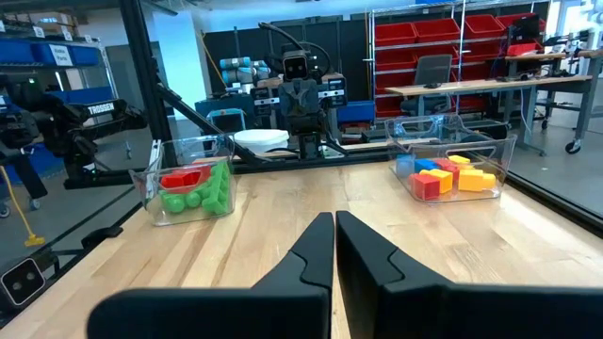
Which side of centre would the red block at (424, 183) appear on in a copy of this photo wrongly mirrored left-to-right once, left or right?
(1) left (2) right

(1)

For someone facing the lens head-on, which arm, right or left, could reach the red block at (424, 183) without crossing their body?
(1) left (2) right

(1)

